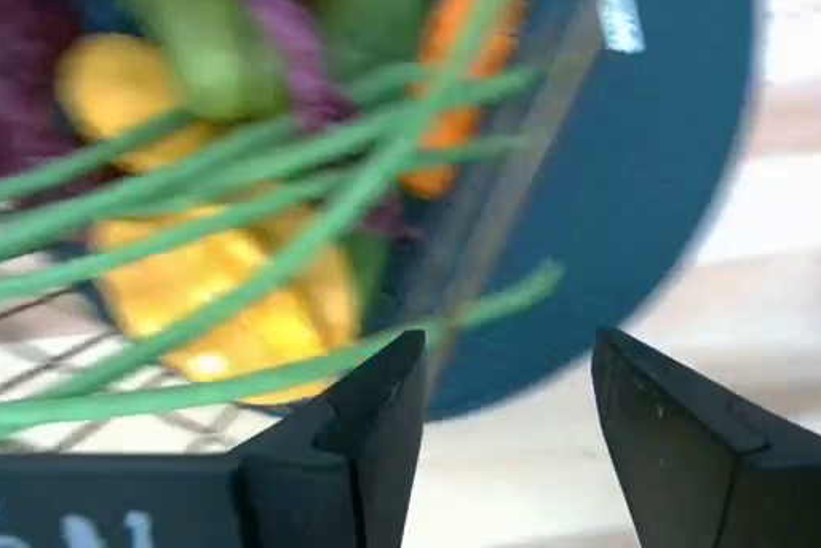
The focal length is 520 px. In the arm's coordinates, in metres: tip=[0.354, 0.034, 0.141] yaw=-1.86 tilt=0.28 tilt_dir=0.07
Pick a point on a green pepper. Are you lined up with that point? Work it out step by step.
Green pepper: at (371, 3)
Going straight down, the gripper lands at: (512, 271)
Gap right in the picture ~ -0.058 m
Gap up in the picture ~ 0.113 m
Picture right, in the arm's axes = (cos(yaw), sin(yaw)) = (cos(-1.86), sin(-1.86)) = (-0.285, -0.958)
Picture up, in the arm's axes = (-sin(yaw), cos(yaw)) = (0.958, -0.285)
Move = gap right * picture right + gap up * picture up = -0.058 * (-0.285, -0.958) + 0.113 * (0.958, -0.285) = (0.125, 0.023) m
New position = tip + move = (0.354, 0.034) + (0.125, 0.023) = (0.479, 0.057) m
Length of the move = sqrt(0.125**2 + 0.023**2) = 0.127 m
Lined up (within 0.02 m)? 0.127 >= 0.02, so no
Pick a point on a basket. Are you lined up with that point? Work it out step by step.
Basket: at (634, 122)
Going straight down, the gripper lands at: (512, 271)
Gap right in the picture ~ 0.058 m
Gap up in the picture ~ 0.072 m
Picture right, in the arm's axes = (cos(yaw), sin(yaw)) = (cos(-1.86), sin(-1.86)) = (-0.285, -0.958)
Picture up, in the arm's axes = (-sin(yaw), cos(yaw)) = (0.958, -0.285)
Move = gap right * picture right + gap up * picture up = 0.058 * (-0.285, -0.958) + 0.072 * (0.958, -0.285) = (0.052, -0.076) m
New position = tip + move = (0.354, 0.034) + (0.052, -0.076) = (0.406, -0.042) m
Length of the move = sqrt(0.052**2 + (-0.076)**2) = 0.092 m
Lined up (within 0.02 m)? 0.092 >= 0.02, so no
